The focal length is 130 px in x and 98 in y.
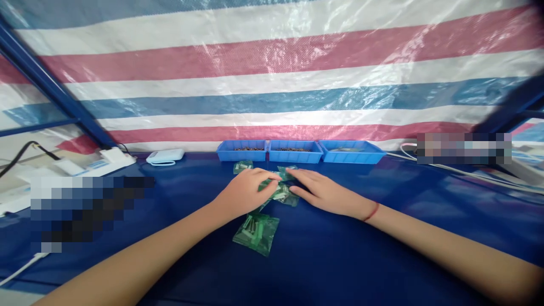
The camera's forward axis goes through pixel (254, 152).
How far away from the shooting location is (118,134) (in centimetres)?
49.4

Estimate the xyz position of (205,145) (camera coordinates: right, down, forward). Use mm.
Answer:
(-188, -34, 519)

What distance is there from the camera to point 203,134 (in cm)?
49.3

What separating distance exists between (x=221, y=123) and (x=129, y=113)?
304 millimetres

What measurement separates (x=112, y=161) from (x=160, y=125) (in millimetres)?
204

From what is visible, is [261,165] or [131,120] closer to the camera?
[261,165]

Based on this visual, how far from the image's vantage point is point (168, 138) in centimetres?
51.3

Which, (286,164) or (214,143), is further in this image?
(214,143)

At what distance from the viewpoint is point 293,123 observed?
0.44m

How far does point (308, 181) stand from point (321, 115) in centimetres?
28.8

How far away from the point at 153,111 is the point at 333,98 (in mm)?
566

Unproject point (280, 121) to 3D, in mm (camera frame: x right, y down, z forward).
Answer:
(89, -132, 449)

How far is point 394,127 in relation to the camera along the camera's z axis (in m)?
0.40

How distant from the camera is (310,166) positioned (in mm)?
406

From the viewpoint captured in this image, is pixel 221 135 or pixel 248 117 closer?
pixel 248 117

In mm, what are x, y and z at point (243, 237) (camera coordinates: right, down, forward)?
(-17, 173, 204)

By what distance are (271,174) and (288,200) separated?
0.269 feet

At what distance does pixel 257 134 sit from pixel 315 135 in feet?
0.64

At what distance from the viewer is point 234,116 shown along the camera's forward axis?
44.4cm

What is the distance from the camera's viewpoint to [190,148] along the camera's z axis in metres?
0.53

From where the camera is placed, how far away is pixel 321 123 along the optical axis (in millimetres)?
424
